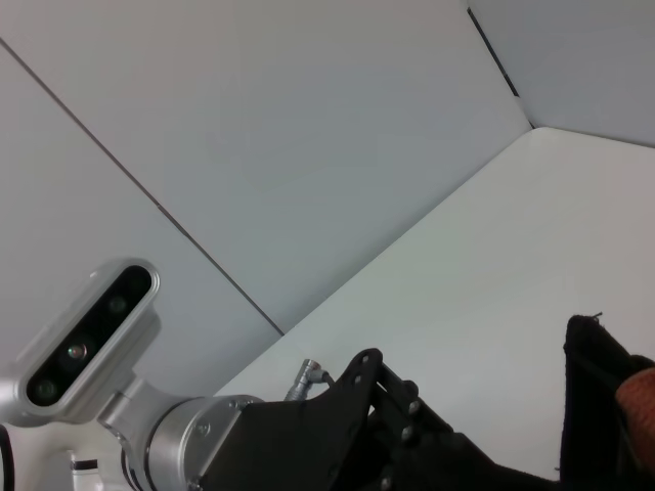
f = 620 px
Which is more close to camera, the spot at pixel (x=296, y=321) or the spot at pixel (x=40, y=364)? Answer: Of the spot at pixel (x=40, y=364) and the spot at pixel (x=296, y=321), the one nearer the lens is the spot at pixel (x=40, y=364).
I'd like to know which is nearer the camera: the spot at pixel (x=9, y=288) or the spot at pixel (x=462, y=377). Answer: When the spot at pixel (x=9, y=288) and the spot at pixel (x=462, y=377) are compared by distance to the camera, the closer is the spot at pixel (x=462, y=377).
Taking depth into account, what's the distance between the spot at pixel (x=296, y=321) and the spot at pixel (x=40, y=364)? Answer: The direct distance between the spot at pixel (x=296, y=321) and the spot at pixel (x=40, y=364) works out to 520mm.
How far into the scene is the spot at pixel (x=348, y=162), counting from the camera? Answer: Relative to the camera, the spot at pixel (x=348, y=162) sits at a depth of 712mm.
